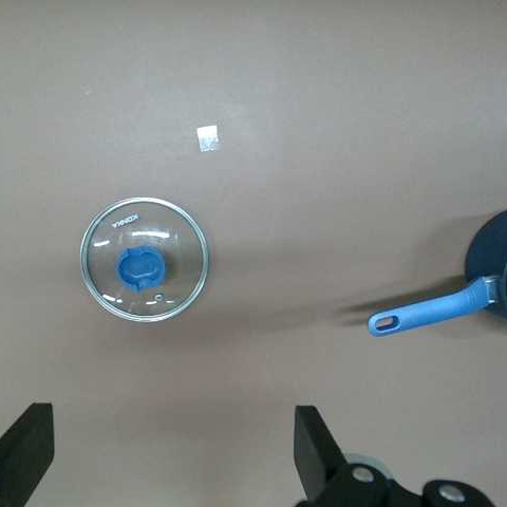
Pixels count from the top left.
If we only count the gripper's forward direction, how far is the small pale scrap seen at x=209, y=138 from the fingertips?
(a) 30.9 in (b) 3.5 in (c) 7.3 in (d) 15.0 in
(d) 15.0 in
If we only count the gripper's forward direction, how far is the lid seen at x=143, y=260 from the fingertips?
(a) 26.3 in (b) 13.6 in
(b) 13.6 in
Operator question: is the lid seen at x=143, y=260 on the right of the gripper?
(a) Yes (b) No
(b) No
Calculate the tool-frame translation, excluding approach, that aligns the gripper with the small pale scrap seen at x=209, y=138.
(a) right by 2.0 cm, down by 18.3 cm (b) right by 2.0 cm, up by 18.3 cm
(b) right by 2.0 cm, up by 18.3 cm
